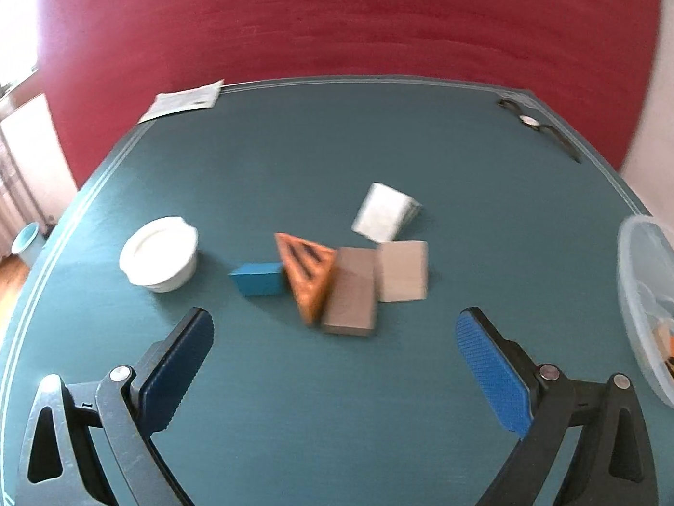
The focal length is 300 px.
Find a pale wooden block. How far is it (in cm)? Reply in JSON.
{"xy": [403, 270], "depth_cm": 18.6}
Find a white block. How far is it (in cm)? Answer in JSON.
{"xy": [386, 212], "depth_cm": 21.9}
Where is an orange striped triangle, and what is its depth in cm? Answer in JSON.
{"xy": [309, 270], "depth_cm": 17.0}
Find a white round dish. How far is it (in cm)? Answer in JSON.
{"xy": [159, 253], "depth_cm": 19.1}
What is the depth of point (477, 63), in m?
0.479
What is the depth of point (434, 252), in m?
0.213
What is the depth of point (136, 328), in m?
0.168
